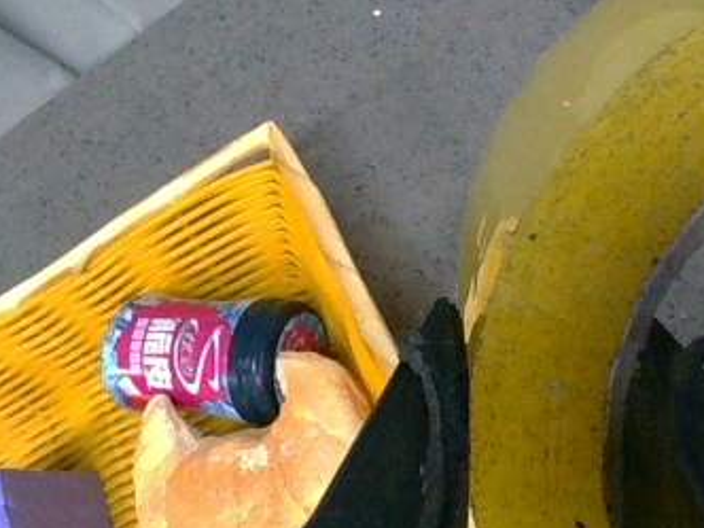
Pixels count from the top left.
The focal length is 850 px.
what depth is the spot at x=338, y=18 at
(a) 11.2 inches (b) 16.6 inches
(b)
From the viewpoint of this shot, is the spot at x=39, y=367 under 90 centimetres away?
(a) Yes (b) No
(a)
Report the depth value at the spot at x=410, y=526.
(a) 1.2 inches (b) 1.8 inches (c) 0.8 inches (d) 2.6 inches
(d)
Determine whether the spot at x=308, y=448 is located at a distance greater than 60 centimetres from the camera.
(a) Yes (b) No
(b)
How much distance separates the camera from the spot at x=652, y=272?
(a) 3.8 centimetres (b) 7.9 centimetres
(b)
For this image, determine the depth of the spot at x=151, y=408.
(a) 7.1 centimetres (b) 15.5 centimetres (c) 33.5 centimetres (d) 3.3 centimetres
(c)
